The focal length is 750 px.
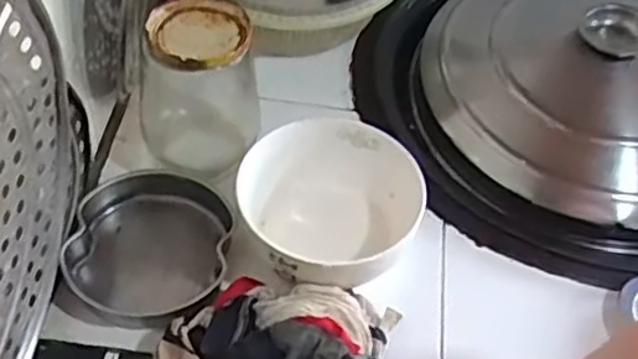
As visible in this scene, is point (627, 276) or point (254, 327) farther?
point (627, 276)

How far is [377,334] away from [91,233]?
257 mm

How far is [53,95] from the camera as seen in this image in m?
0.51

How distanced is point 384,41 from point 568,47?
20.4 cm

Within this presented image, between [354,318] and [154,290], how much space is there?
0.617 feet

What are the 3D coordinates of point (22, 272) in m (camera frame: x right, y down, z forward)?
(-0.204, 0.064, 0.517)

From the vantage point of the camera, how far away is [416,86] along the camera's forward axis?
822 millimetres

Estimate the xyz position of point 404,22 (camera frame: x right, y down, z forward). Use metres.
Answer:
(0.100, -0.183, 0.869)

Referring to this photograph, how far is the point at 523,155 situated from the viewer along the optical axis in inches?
27.93

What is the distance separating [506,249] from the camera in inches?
26.27

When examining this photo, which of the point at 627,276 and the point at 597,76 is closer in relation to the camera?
the point at 627,276

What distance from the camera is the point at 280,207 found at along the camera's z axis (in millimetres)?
655

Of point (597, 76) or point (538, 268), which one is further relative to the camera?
point (597, 76)

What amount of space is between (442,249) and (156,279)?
0.833ft

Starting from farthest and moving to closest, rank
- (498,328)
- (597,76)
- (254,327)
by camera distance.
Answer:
(597,76), (498,328), (254,327)

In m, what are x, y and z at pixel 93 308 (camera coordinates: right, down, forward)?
(-0.179, 0.103, 0.597)

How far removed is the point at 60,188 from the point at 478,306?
14.09 inches

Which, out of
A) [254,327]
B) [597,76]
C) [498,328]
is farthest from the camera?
[597,76]

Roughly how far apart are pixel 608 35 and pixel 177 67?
45.2 centimetres

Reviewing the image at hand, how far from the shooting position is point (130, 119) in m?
0.72

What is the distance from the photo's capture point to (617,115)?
72.6 cm

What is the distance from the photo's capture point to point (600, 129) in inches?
28.60

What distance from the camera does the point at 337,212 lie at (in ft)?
2.22
